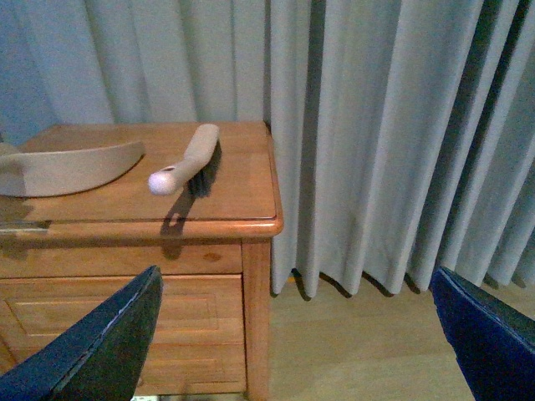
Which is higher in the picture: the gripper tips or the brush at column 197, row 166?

The brush at column 197, row 166

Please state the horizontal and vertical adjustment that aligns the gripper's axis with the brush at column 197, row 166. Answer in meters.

Left 0.093 meters and down 0.093 meters

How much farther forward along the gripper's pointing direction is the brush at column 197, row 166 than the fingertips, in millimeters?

~296 millimeters

